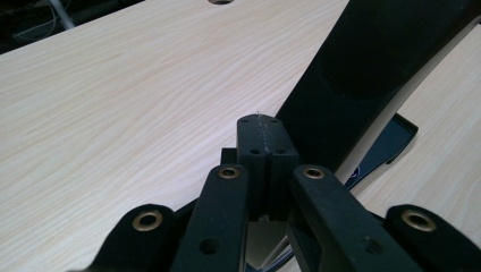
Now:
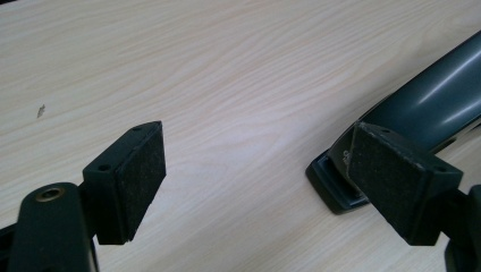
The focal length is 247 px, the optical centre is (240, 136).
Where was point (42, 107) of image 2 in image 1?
out of view
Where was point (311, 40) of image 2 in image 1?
[225, 93]
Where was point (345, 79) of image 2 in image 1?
hidden
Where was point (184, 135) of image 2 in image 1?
[91, 220]
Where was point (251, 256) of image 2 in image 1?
out of view
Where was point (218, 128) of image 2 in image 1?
[127, 206]
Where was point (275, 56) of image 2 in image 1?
[189, 115]
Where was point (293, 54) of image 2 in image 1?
[207, 111]
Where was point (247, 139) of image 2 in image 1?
hidden
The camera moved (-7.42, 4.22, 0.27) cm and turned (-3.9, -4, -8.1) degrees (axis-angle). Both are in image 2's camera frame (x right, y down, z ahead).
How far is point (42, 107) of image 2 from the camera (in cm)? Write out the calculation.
Match in image 1: out of view, so can't triangulate
Depth: about 24.7 cm
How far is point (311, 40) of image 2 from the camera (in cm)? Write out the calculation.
Match in image 1: (225, 93)
Lens distortion: small
With the camera's turn undone = (225, 93) rotated by (3.9, 4, 8.1) degrees = (250, 75)
Disparity in x = 250 - 311 = -61 px
Pixels from centre = 250 - 240 = 10 px
Depth = (focal length * move right - pixels from centre * move ahead) / disparity = (247 * (-7.42) - 10 * 0.27) / (-61) = (-1832.74 - 2.7) / (-61) = -1835.44 / (-61) = 30.1 cm
